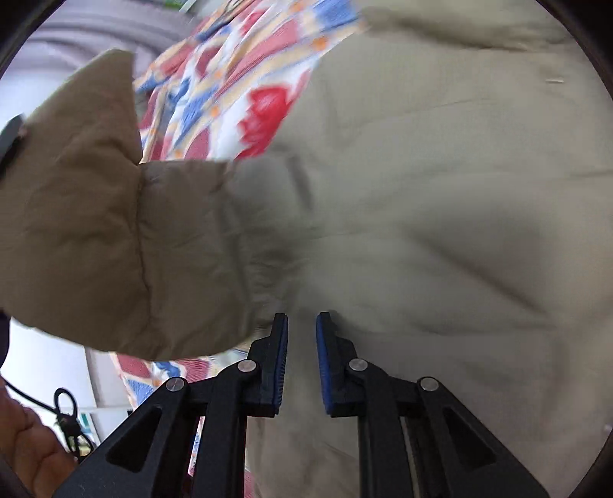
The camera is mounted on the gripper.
Query: Using depth, how far is the spot at pixel <301, 381> from the spot at pixel <456, 216>? Roughly is fine.
Result: 13 cm
Query: The spot at pixel <131, 389> — depth? Roughly is fine.
Result: 42 cm
Query: Figure out whether the spot at pixel <277, 106> or the spot at pixel <360, 248> is nearer the camera.
Result: the spot at pixel <360, 248>
Query: I want to know how far the spot at pixel <342, 147> is from the camera. Roughly is fine.
Result: 13 cm
Query: As seen in the photo, which lies farther from the camera: the spot at pixel <456, 216> or the spot at pixel <301, 381>?
Result: the spot at pixel <301, 381>
Query: please estimate depth for the spot at pixel <276, 90>
Roughly is fine.
Result: 22 cm
Query: Distance between the spot at pixel <277, 106> and the spot at pixel <360, 248> please
Roughly is fine.
Result: 20 cm
Query: If you stretched a string from the spot at pixel <276, 90> straight to the spot at pixel <342, 147>, how long would it be? Roughly is fine.
Result: 16 cm
